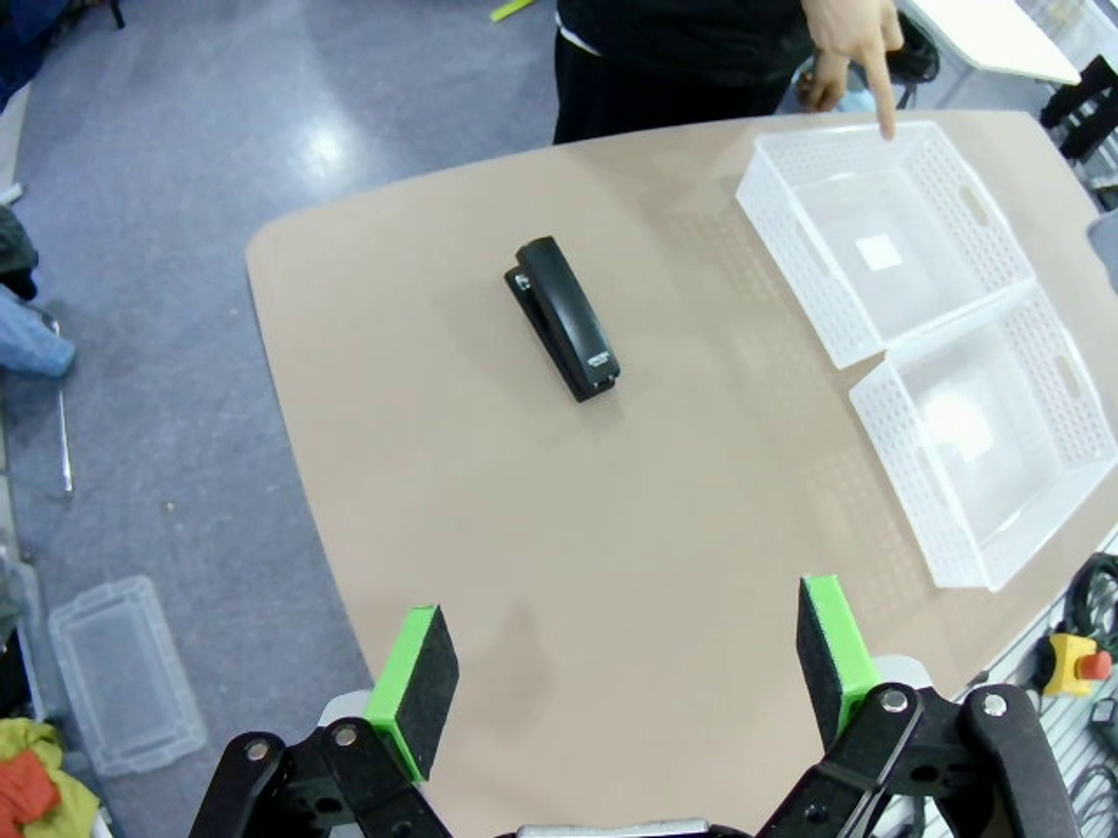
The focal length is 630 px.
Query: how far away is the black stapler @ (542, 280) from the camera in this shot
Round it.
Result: Around 17 in.
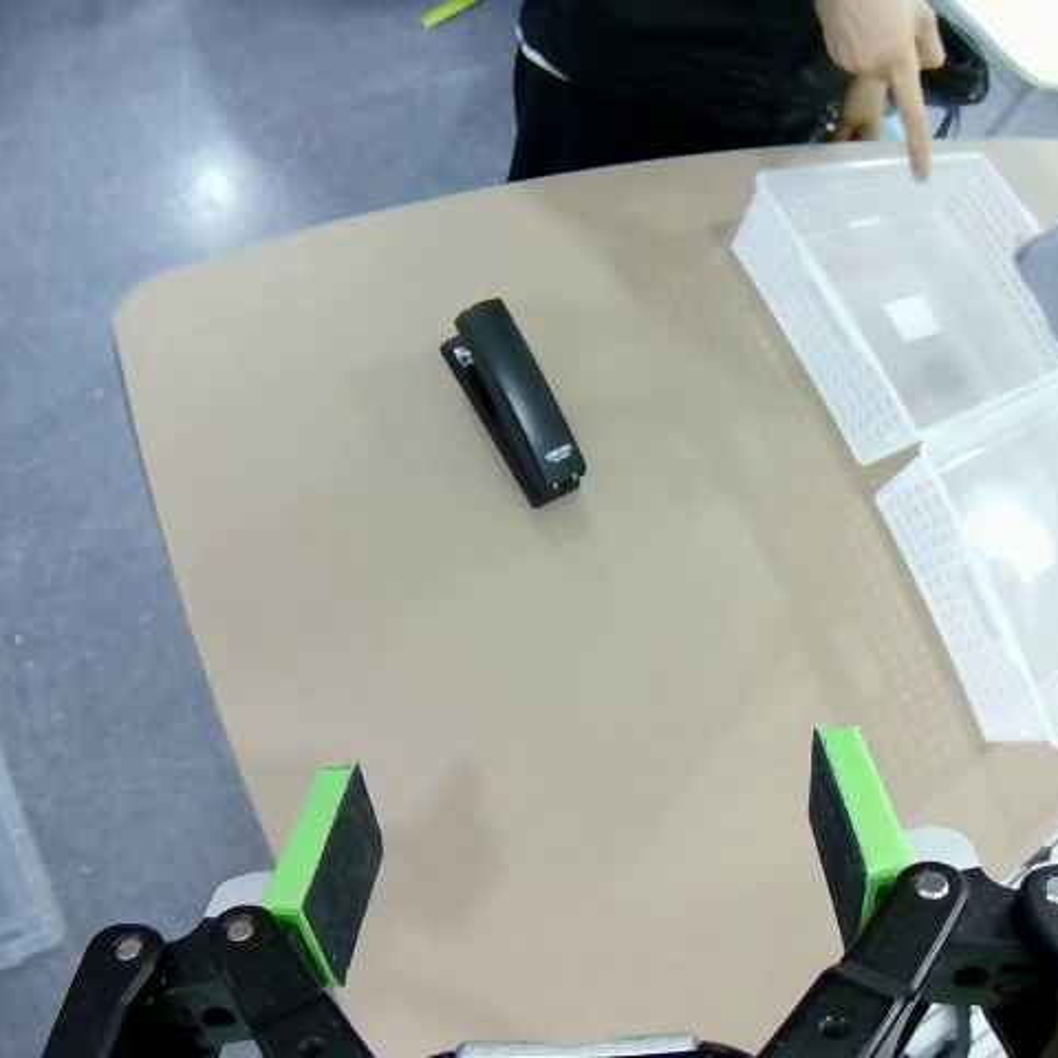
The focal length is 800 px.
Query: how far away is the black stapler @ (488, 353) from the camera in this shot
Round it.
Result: Around 17 in.
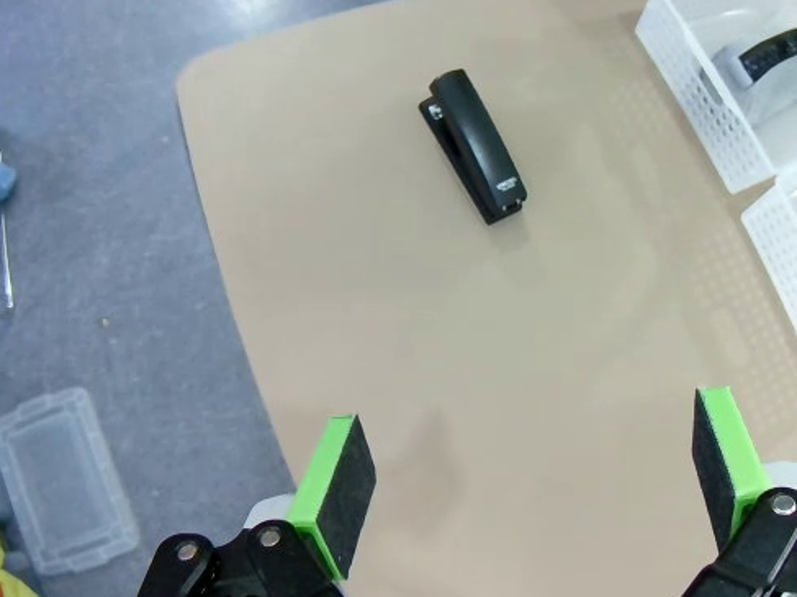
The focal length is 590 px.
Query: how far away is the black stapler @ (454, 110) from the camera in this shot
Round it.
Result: Around 17 in.
